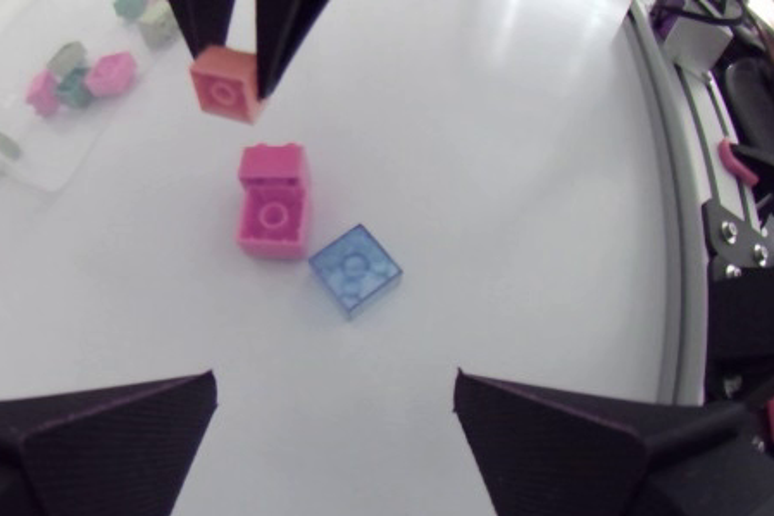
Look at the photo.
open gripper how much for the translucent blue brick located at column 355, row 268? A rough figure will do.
approximately 31 mm
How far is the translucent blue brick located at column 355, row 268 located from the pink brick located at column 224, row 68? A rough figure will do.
approximately 111 mm
